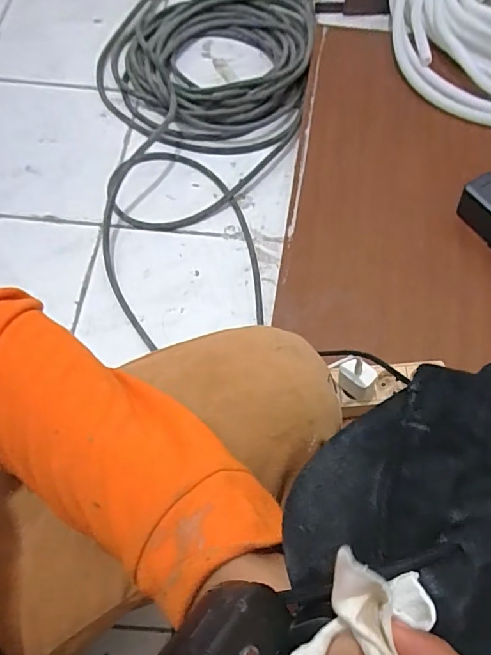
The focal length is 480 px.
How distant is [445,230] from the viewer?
28.93 inches

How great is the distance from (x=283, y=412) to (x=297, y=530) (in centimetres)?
10.8

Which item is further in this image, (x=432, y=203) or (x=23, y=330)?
(x=432, y=203)

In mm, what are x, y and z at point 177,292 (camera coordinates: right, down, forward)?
(-95, -36, 841)

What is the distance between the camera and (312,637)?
0.151m

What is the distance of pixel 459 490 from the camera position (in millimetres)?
157

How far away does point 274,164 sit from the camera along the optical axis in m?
0.928

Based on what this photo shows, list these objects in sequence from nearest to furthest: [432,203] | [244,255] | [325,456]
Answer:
1. [325,456]
2. [432,203]
3. [244,255]

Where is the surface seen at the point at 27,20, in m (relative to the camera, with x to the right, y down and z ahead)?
(-0.402, -0.565, 1.253)

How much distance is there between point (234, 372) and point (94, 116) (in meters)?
0.903

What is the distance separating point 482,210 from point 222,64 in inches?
24.74

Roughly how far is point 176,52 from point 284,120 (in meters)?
0.278

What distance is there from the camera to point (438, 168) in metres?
0.808

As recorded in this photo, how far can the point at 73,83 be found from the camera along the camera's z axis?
114.9 centimetres

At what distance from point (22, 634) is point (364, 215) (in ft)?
2.256

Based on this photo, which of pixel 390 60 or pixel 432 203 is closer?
pixel 432 203

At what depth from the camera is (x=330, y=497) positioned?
17.2cm

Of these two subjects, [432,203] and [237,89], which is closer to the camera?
[432,203]

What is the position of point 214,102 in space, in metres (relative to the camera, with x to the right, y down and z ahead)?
(-0.031, -0.364, 0.996)

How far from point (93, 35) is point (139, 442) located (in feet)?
3.746

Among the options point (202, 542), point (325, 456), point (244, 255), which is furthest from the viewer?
point (244, 255)

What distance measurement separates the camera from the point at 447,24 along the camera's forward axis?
907mm

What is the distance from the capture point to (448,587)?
0.149m
